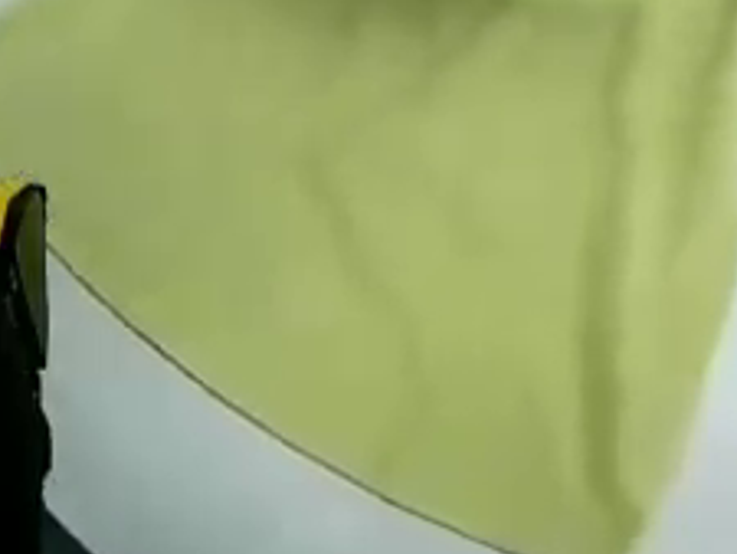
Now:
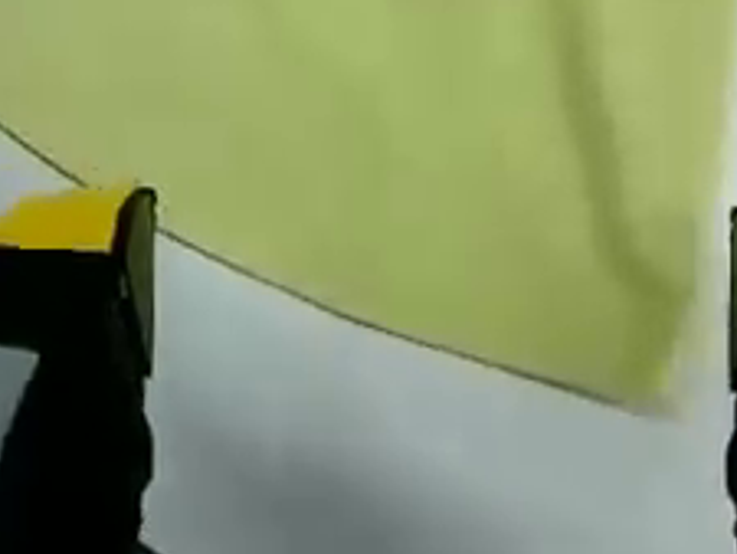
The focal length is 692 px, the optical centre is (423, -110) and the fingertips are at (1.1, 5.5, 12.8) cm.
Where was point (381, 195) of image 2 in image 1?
[410, 406]
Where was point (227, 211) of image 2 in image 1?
[266, 383]
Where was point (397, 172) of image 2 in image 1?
[428, 392]
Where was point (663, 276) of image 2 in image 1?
[634, 500]
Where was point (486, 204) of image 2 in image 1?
[495, 424]
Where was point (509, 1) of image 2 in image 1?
[548, 281]
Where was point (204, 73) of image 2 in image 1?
[270, 282]
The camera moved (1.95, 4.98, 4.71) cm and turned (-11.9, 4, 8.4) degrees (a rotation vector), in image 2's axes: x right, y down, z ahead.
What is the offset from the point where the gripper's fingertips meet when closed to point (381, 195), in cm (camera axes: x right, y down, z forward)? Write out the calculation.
In image 1: (410, 406)
Lens distortion: too large to triangulate
Depth ≈ 14.6 cm
Right of the camera ≈ -0.9 cm
Down from the camera ≈ 6.9 cm
From the fingertips = (right, down, depth) - fingertips = (-0.9, 6.9, 14.6) - (1.1, 5.5, 12.8) = (-2.0, 1.4, 1.8) cm
Between the fingers? no
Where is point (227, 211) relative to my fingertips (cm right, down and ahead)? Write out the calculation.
In image 1: (266, 383)
Lens distortion: too large to triangulate
Depth ≈ 14.9 cm
Right of the camera ≈ -4.7 cm
Down from the camera ≈ 7.7 cm
From the fingertips = (right, down, depth) - fingertips = (-4.7, 7.7, 14.9) - (1.1, 5.5, 12.8) = (-5.8, 2.2, 2.1) cm
Between the fingers? no
